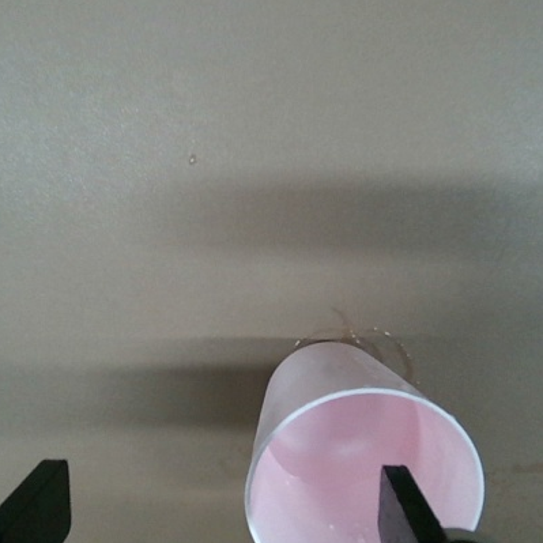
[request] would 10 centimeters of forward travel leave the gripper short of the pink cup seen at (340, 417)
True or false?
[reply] false
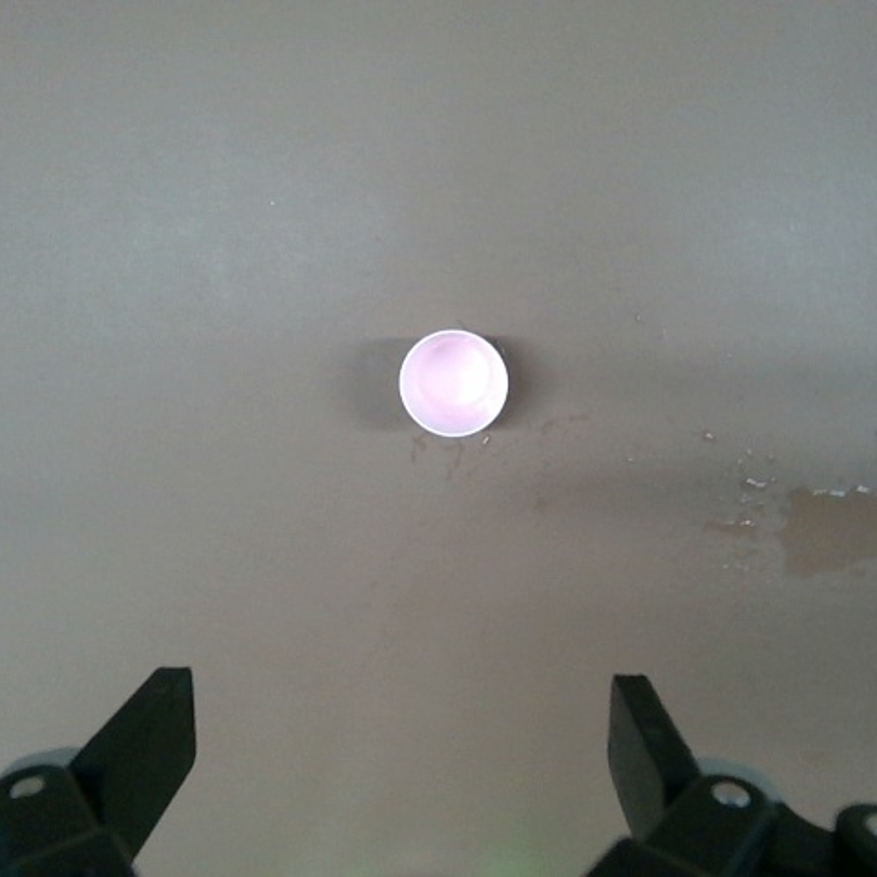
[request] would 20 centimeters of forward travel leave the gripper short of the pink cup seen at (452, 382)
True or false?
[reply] true
